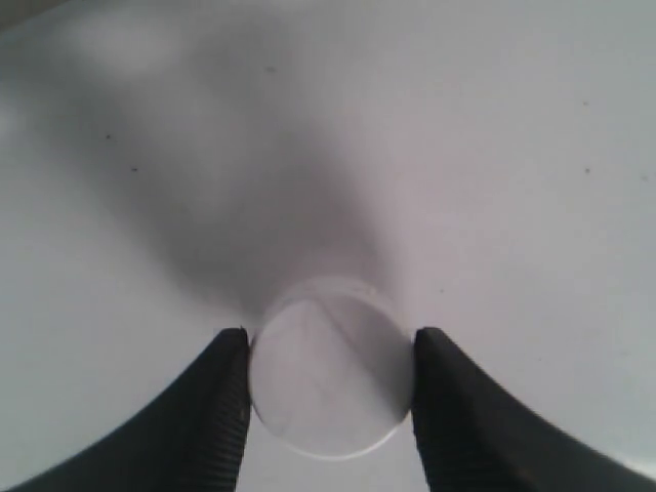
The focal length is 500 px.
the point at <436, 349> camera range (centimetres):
10.1
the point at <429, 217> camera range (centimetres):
13.0
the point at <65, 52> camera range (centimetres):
12.2
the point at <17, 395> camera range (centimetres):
14.5
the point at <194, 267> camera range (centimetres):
13.5
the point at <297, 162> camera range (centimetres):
12.9
